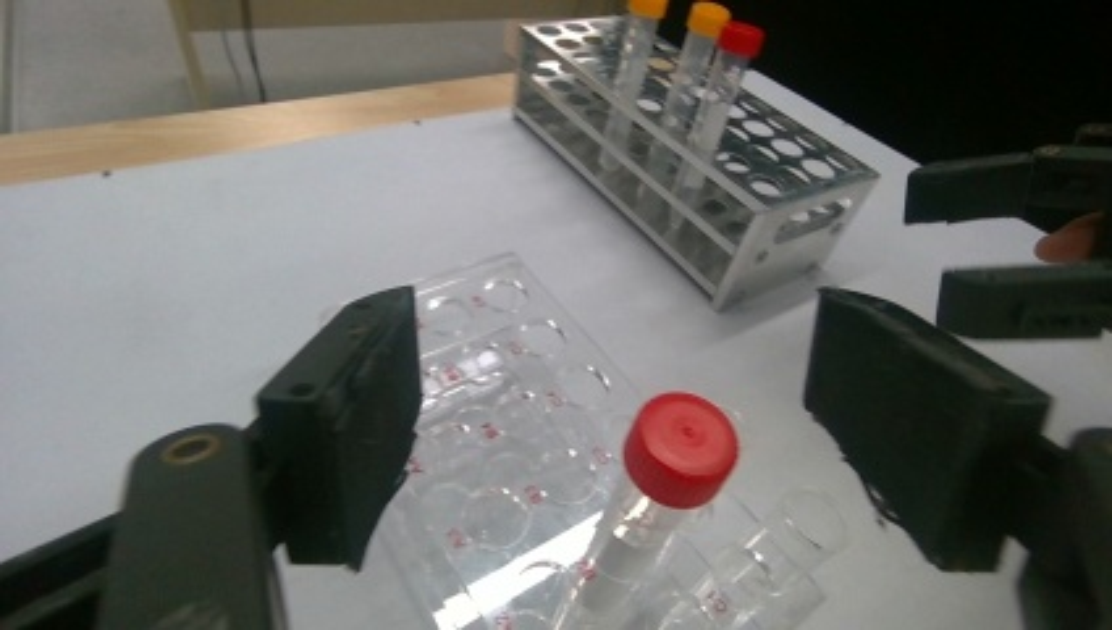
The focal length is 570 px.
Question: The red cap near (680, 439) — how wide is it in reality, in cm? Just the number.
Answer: 2.0

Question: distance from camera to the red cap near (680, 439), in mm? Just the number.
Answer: 108

